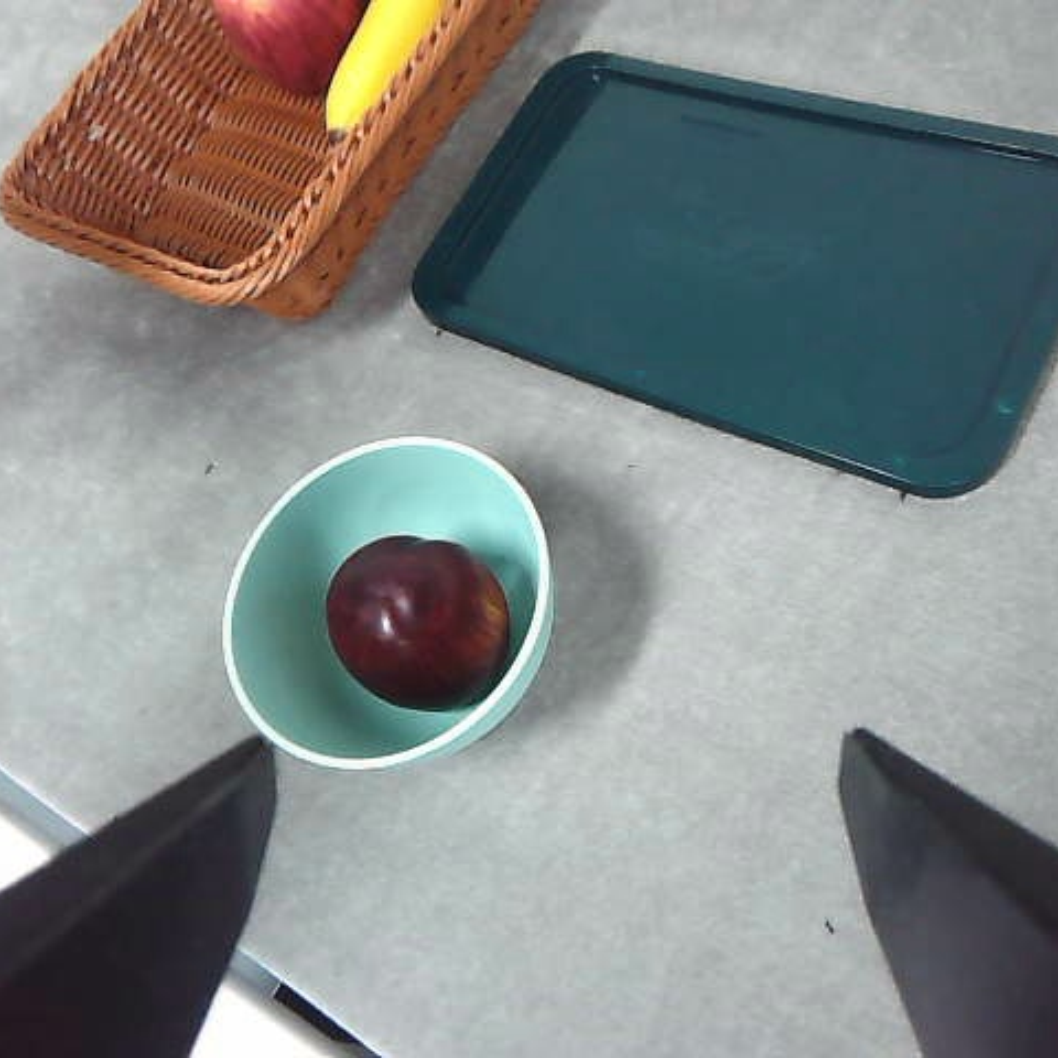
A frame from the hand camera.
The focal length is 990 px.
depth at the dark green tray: 16.3 in
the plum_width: 2.5 in
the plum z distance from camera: 12.8 in
